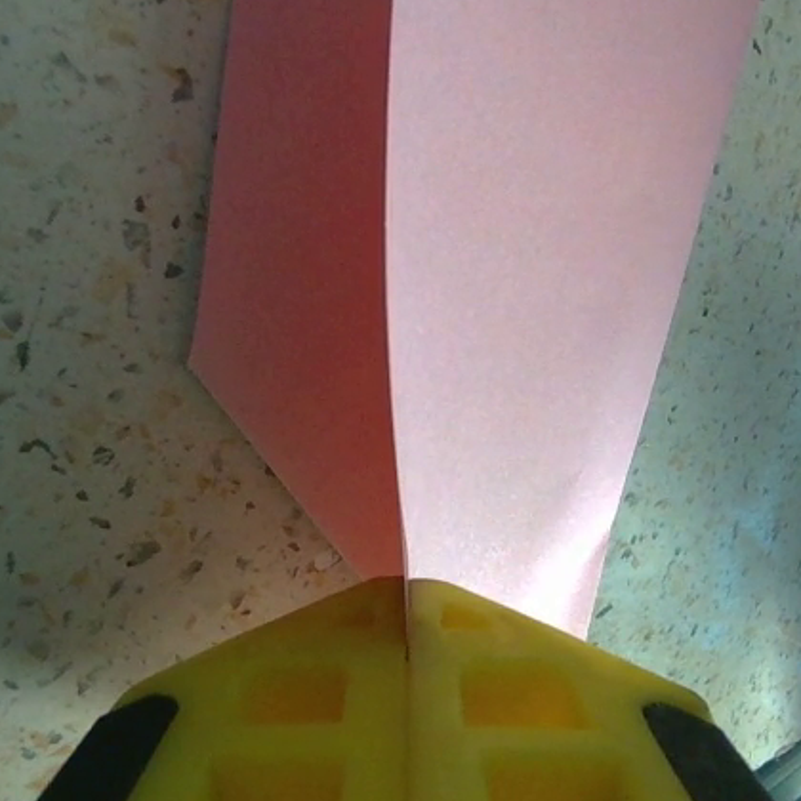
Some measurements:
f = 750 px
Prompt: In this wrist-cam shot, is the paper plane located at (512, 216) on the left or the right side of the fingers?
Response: right

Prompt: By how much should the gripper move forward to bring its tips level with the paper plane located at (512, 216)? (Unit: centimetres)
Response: 4.5

